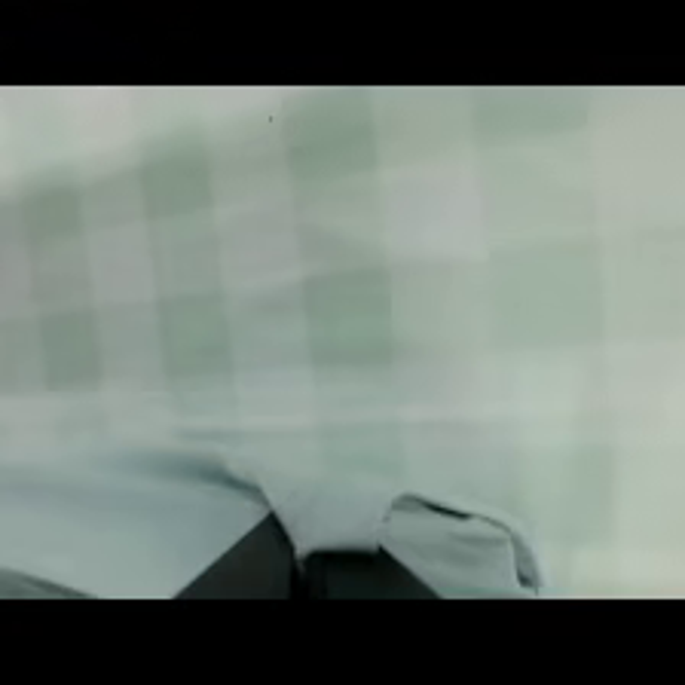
[INFO] distance camera to point (261,169) (inches): 12.8
[INFO] point (185,191) distance from point (613,555) (inches): 9.9
[INFO] lens-to-point (417,191) distance (inches): 11.6
[INFO] closer: point (674,301) or point (288,420): point (674,301)
[INFO] estimated 3D distance, point (674,301) to point (417,191) (inches): 4.2
[INFO] dist point (668,276) to point (261,169) (inches): 7.0
